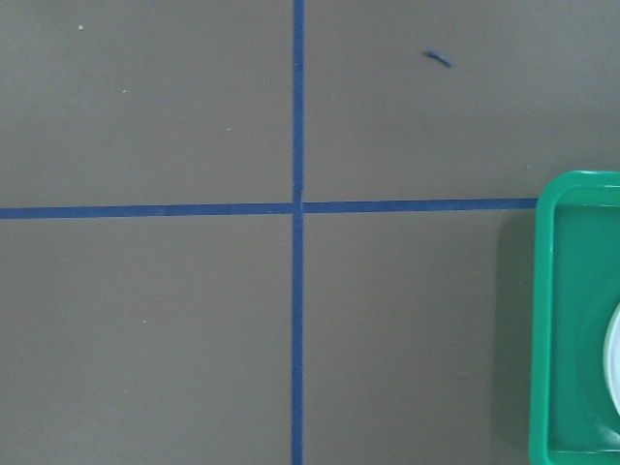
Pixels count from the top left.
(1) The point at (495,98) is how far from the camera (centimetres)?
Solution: 42 centimetres.
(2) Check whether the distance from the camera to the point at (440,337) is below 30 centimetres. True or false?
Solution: False.
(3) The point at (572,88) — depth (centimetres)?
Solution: 41 centimetres.
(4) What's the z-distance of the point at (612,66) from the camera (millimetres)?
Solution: 415 millimetres.
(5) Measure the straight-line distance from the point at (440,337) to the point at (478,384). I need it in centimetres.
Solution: 5 centimetres.
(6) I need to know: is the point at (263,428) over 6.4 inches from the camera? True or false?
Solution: True.
